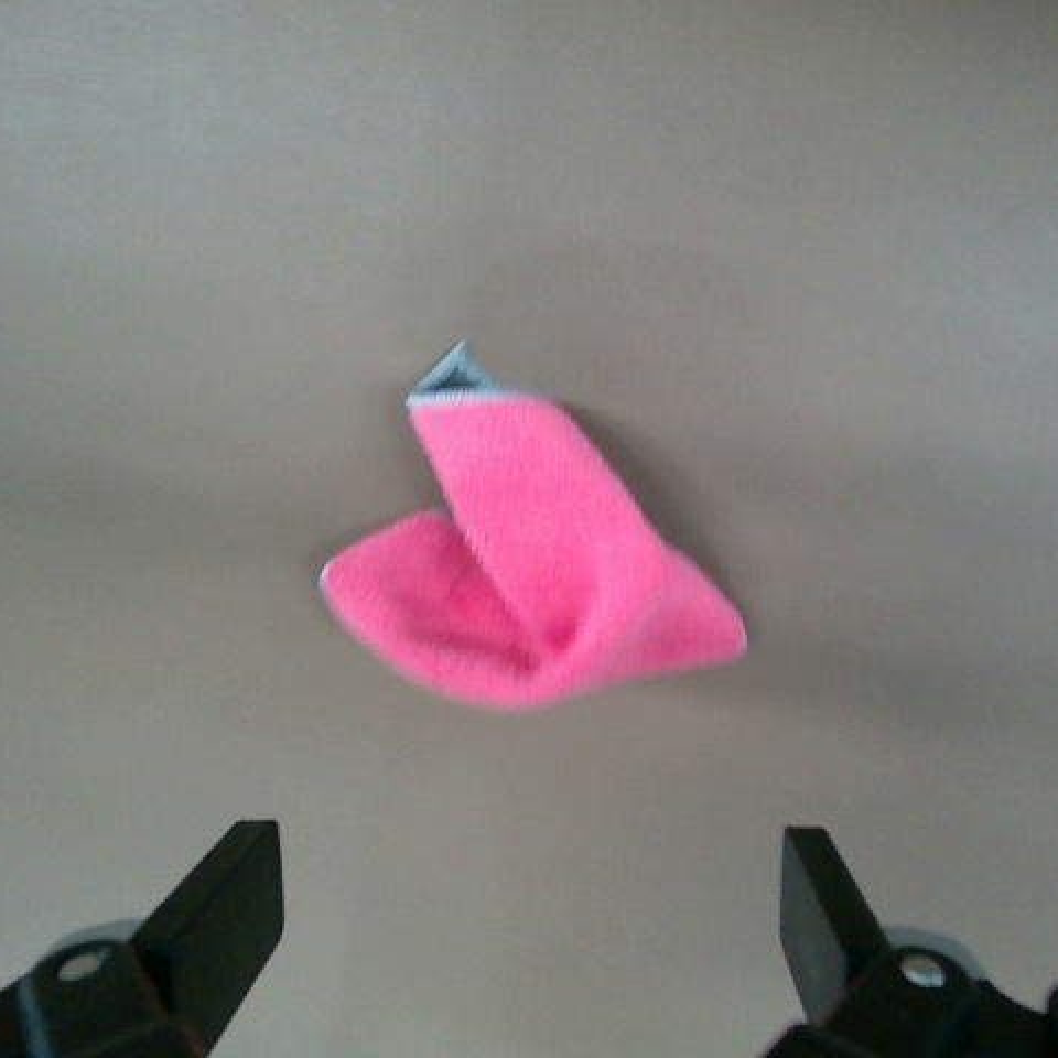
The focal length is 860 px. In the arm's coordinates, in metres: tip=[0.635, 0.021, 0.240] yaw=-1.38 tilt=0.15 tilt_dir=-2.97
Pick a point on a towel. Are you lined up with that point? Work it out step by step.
Towel: at (534, 596)
Where the gripper would land: (566, 553)
Offset right in the picture ≈ -0.013 m
Offset up in the picture ≈ -0.020 m
Picture right, in the arm's axes = (cos(yaw), sin(yaw)) = (cos(-1.38), sin(-1.38)) = (0.190, -0.982)
Picture up, in the arm's axes = (-sin(yaw), cos(yaw)) = (0.982, 0.190)
Move = offset right * picture right + offset up * picture up = -0.013 * (0.190, -0.982) + (-0.020) * (0.982, 0.190) = (-0.022, 0.009) m
Goal = tip + move = (0.635, 0.021) + (-0.022, 0.009) = (0.613, 0.030) m
Length of the move = sqrt((-0.022)^2 + 0.009^2) = 0.024 m
Lined up (within 0.02 m)? 0.024 >= 0.02, so no
